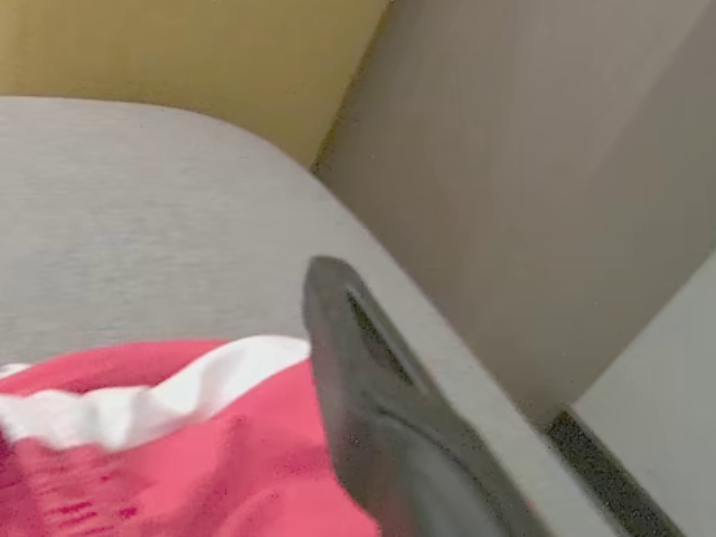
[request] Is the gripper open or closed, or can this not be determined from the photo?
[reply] It cannot be determined clearly.
[request] camera-to-spot at pixel (564, 250) minus camera-to-spot at pixel (665, 100)? Measure in centimetres.
[reply] 8.3 centimeters
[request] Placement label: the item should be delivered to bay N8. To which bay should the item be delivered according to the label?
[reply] Bay N8
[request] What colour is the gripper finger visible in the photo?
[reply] The gripper finger is dark grey.
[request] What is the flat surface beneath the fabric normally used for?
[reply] It is normally used for supporting objects placed on top of it.
[request] What's the range from the camera to the red garment located at (139, 536)? Measure in centimetres.
[reply] 16.7 centimeters
